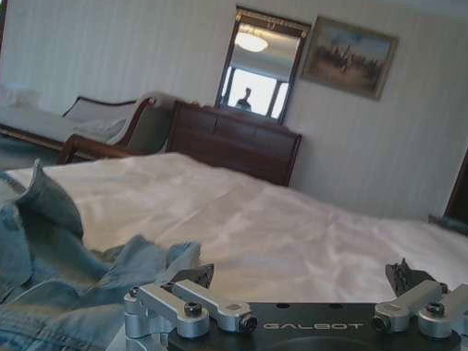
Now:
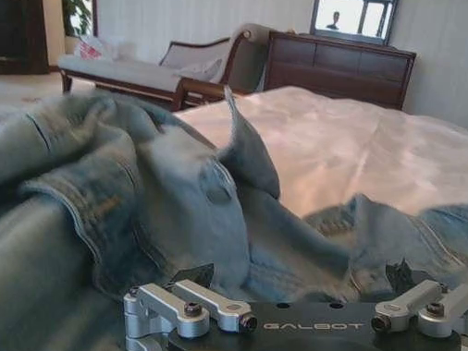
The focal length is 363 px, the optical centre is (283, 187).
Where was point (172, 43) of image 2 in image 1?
[79, 98]
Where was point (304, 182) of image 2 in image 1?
[126, 230]
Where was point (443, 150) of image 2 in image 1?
[273, 216]
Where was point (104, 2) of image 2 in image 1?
[9, 48]
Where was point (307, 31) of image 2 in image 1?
[212, 105]
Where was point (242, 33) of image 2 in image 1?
[148, 99]
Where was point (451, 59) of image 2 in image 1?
[333, 143]
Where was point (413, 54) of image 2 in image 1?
[300, 135]
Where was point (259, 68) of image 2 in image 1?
[163, 132]
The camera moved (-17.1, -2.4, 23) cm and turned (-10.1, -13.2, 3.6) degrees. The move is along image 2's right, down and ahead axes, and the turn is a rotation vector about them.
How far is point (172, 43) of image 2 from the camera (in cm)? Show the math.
Same point in image 1: (79, 98)
Lens distortion: small
With the camera's turn undone = (79, 98) rotated by (10.1, 13.2, -3.6) degrees = (164, 49)
Shift in x = 164 - 172 = -8 px, too small to triangulate
Depth by eye ~ 364.1 cm
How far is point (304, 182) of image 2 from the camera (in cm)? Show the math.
Same point in image 1: (126, 230)
Lens distortion: small
With the camera's turn undone = (126, 230) rotated by (10.1, 13.2, -3.6) degrees = (219, 171)
Shift in x = 219 - 304 = -85 px
Pixels from centre = 219 - 283 = -64 px
Depth = (focal length * move right - pixels from centre * move ahead) / shift = (363 * (-17.1) - (-64) * 23) / (-85) = (-6207.3 - (-1472)) / (-85) = -4735.3 / (-85) = 55.7 cm
